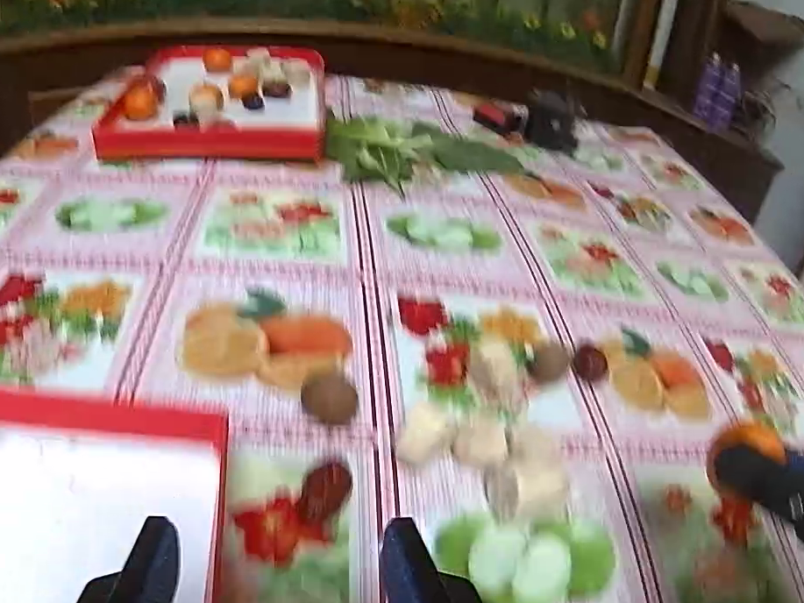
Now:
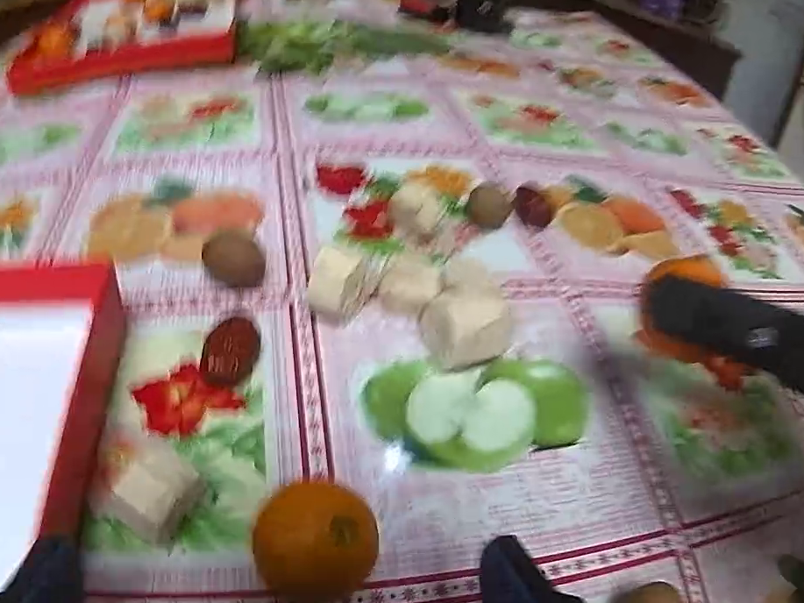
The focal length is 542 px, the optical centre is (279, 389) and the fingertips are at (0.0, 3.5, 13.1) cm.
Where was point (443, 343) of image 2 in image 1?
[508, 504]
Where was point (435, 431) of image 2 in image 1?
[491, 577]
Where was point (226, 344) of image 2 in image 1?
[324, 489]
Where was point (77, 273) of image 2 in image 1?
[190, 418]
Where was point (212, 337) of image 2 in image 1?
[311, 479]
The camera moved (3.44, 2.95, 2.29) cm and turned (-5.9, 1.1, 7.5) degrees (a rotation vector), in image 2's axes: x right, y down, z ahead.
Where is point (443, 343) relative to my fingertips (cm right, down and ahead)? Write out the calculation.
Same point in image 1: (508, 504)
Lens distortion: too large to triangulate
Estimated depth: about 18.4 cm
Right of the camera: about 5.8 cm
Down from the camera: about -1.6 cm
Offset = (right, down, depth) - fingertips = (5.8, -1.6, 18.4) - (0.0, 3.5, 13.1) = (5.8, -5.1, 5.3) cm
Would closing now pinch that exact spot? no
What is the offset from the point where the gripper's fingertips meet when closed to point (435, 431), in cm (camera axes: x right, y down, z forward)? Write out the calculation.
Same point in image 1: (491, 577)
Lens distortion: too large to triangulate
Estimated depth: about 17.6 cm
Right of the camera = (x - centre x) * depth / focal length = (435 - 279) * 17.6 / 542 = 5.1 cm
Down from the camera = (y - centre y) * depth / focal length = (431 - 389) * 17.6 / 542 = 1.4 cm
Offset = (right, down, depth) - fingertips = (5.1, 1.4, 17.6) - (0.0, 3.5, 13.1) = (5.1, -2.1, 4.5) cm
Would closing now pinch that exact spot? no
